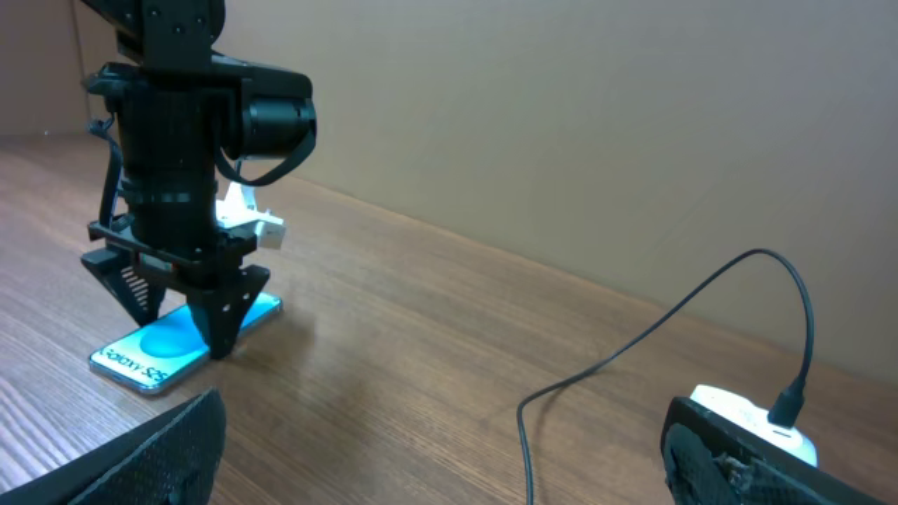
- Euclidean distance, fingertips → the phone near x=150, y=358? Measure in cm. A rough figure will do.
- I estimate 34 centimeters.
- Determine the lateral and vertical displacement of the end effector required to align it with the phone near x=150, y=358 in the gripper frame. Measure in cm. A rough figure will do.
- The gripper should go 22 centimeters left and 14 centimeters down.
